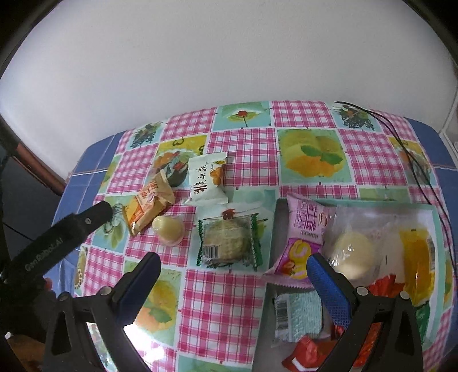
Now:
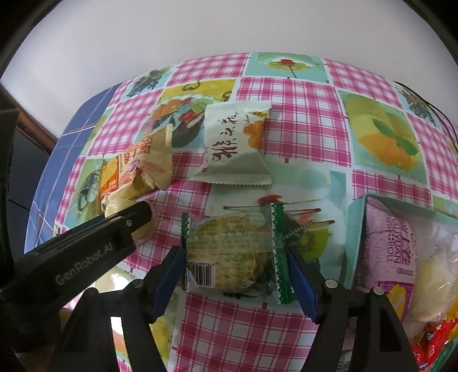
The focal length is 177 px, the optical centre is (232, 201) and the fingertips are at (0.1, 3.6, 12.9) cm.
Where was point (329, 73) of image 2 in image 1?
[272, 115]
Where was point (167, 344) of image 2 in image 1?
[175, 308]
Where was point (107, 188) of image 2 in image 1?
[134, 218]
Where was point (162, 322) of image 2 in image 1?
[171, 292]
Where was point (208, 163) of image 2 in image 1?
[192, 195]
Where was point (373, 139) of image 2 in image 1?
[298, 161]
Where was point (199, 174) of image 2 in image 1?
[188, 202]
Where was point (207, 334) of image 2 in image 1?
[199, 295]
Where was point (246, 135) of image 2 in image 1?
[211, 177]
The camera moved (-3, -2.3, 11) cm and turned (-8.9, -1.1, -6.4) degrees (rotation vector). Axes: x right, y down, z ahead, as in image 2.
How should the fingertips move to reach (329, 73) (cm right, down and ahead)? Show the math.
In image 1: (272, 115)
Lens distortion: too large to triangulate
Depth by eye ≈ 17.0 cm
Right of the camera ≈ 13.7 cm
Down from the camera ≈ -18.1 cm
Offset = (right, down, depth) - fingertips = (13.7, -18.1, 17.0) - (0.1, 3.6, 12.9) = (13.6, -21.7, 4.1) cm
Is that point where the fingertips would close? no
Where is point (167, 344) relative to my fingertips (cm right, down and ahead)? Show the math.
In image 1: (175, 308)
Lens distortion: too large to triangulate
Depth by eye ≈ 11.0 cm
Right of the camera ≈ -5.7 cm
Down from the camera ≈ 12.6 cm
Offset = (right, down, depth) - fingertips = (-5.7, 12.6, 11.0) - (0.1, 3.6, 12.9) = (-5.8, 9.0, -1.9) cm
Is that point where the fingertips would close? no
